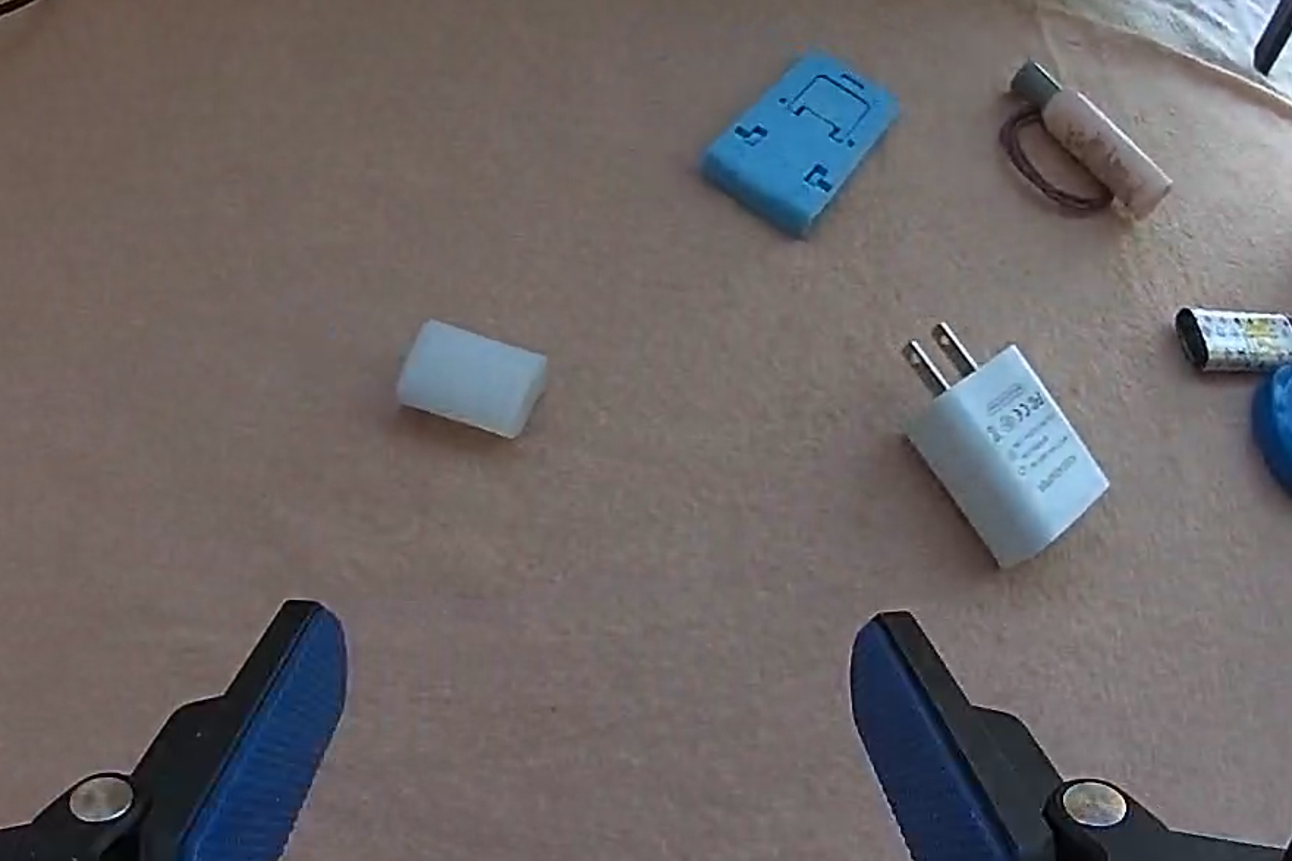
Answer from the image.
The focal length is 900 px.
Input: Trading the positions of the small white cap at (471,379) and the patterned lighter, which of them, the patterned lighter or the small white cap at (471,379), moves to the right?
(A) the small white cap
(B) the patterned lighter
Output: (A)
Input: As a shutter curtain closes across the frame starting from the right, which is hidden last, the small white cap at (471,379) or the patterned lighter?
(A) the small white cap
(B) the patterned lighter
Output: (A)
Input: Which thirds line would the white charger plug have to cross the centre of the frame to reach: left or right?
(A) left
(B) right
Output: (A)
